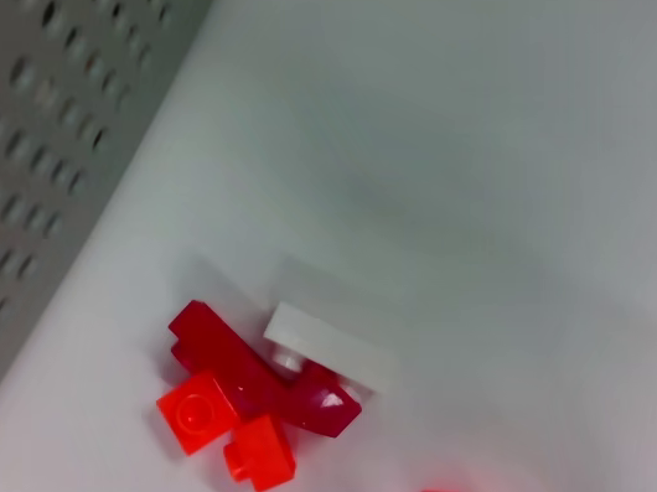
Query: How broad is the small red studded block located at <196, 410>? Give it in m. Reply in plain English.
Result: To grasp the small red studded block located at <196, 410>, the gripper must open about 0.014 m.
